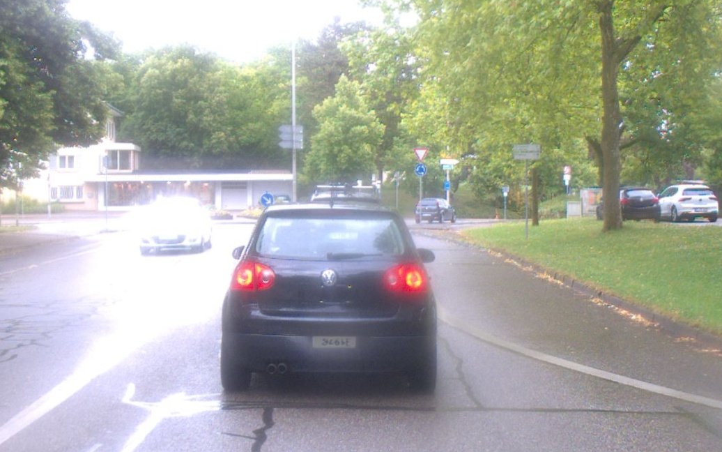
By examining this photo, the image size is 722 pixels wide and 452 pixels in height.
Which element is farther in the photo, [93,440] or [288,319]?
[288,319]

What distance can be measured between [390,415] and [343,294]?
0.92m

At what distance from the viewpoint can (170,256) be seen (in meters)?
29.7

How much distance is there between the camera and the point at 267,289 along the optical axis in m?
8.46

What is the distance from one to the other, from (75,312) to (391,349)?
837 centimetres

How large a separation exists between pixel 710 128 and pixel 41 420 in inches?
2185

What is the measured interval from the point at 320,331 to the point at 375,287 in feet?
1.76

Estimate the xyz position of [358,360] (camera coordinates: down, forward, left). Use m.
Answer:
(0.95, 8.38, 0.02)

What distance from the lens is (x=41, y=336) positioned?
41.5 ft

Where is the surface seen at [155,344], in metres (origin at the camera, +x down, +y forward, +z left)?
(1.19, 11.91, 2.18)

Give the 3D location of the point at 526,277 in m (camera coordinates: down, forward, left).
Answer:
(1.02, 23.30, -3.41)

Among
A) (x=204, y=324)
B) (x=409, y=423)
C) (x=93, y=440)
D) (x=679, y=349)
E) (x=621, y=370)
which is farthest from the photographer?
(x=204, y=324)

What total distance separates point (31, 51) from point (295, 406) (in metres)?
37.8

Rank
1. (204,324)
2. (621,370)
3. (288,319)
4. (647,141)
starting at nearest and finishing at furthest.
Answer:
(288,319) < (621,370) < (204,324) < (647,141)

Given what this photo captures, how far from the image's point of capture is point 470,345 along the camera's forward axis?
1197cm

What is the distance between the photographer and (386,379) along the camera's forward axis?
9470 mm

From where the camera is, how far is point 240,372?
8608 millimetres

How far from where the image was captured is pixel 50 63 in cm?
4409

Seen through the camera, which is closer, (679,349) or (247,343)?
(247,343)

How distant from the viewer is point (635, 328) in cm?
1437

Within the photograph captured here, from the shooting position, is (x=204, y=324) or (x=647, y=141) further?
(x=647, y=141)

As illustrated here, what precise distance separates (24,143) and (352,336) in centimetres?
3507

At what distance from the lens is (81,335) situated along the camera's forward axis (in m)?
12.7
